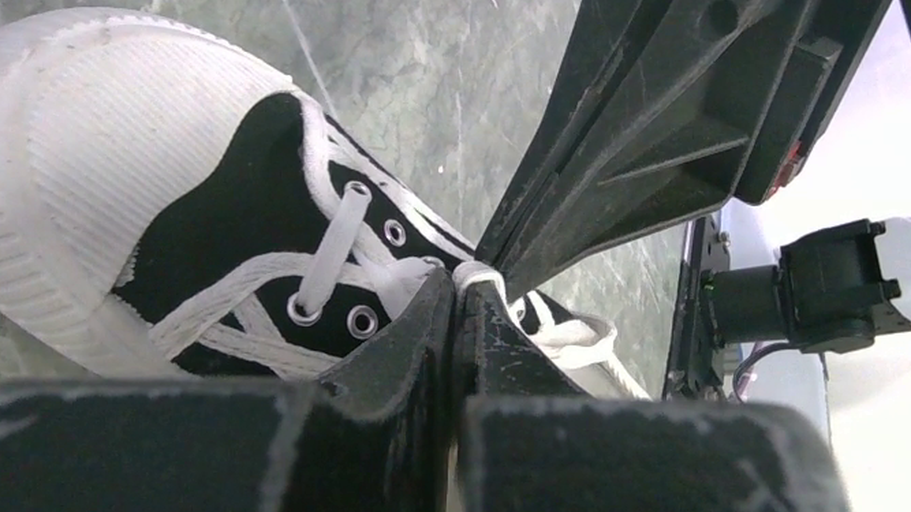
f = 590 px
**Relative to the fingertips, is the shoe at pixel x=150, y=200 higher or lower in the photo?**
Higher

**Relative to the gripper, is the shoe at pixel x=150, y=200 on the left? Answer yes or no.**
Yes

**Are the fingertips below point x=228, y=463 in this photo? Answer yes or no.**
No

